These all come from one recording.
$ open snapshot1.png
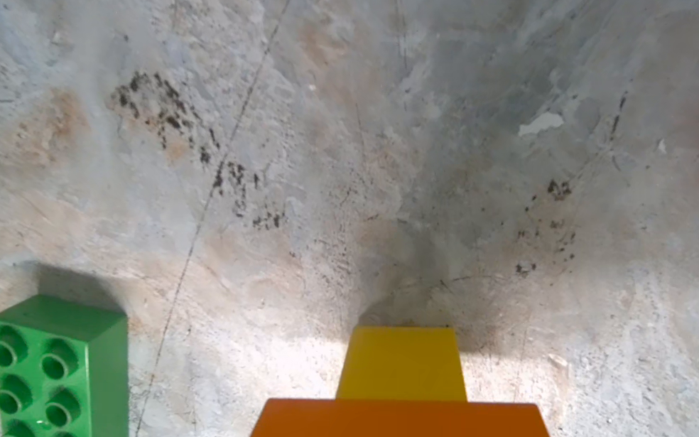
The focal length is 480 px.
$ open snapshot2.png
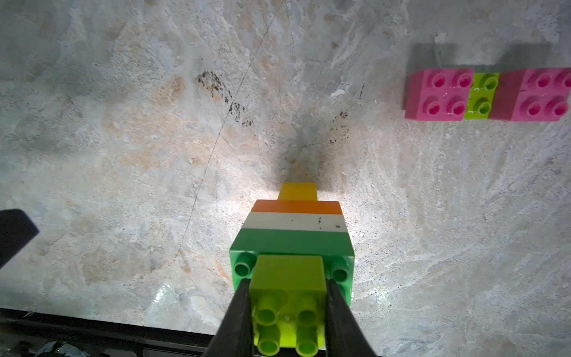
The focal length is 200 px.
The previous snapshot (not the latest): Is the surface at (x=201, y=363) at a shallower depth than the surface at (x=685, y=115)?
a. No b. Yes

a.

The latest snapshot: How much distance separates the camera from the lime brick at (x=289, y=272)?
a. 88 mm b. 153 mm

a.

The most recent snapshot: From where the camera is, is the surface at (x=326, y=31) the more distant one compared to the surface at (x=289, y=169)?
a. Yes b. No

b.

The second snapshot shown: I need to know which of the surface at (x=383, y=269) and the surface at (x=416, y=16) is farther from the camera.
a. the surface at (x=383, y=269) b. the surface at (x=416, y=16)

a.

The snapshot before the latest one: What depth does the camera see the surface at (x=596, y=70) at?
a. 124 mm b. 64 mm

a.

